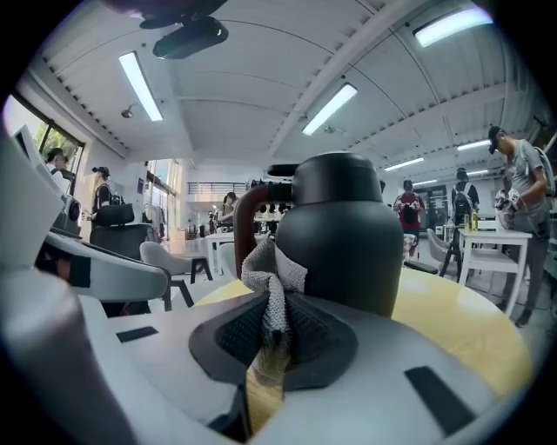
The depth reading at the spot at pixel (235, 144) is 2.88 meters.
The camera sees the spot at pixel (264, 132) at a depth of 2.53 meters.
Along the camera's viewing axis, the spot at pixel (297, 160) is 3.82 meters out.
